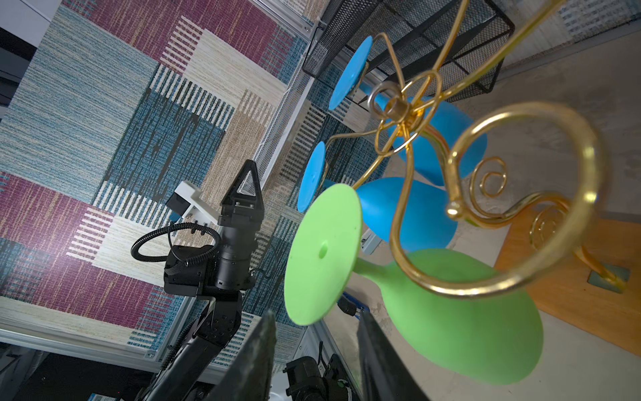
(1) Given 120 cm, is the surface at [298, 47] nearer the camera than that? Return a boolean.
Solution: true
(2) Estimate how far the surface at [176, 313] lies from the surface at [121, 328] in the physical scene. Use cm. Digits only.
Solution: 14.2
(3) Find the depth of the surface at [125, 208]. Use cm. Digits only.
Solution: 61.5
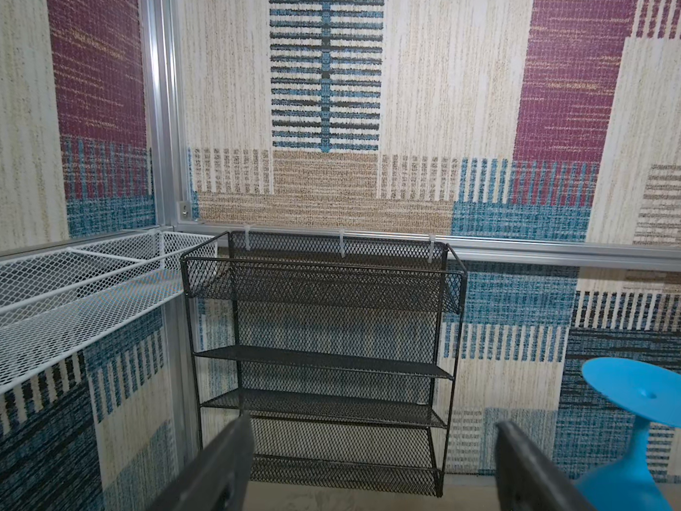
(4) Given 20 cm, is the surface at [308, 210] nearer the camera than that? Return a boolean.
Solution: false
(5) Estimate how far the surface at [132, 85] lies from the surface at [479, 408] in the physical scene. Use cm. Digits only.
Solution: 69.7
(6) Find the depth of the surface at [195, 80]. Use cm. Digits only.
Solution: 50.7
